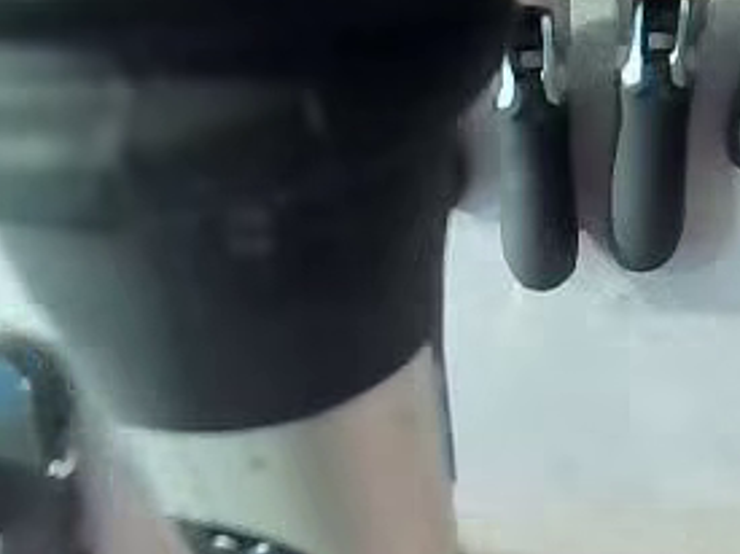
Input: is the spot at pixel (644, 281) further away than 70 mm from cam
Yes or no?
Output: yes
Input: The spot at pixel (410, 297) is how far from the camera? Give it in millimetres. Just the number.
Output: 62
Input: In this picture, how far from the camera is the spot at pixel (55, 248)? Give it in millimetres. Just the number.
Output: 56
Input: Give me the depth of the spot at pixel (205, 176). Give it in millimetres. Just the number.
Output: 51
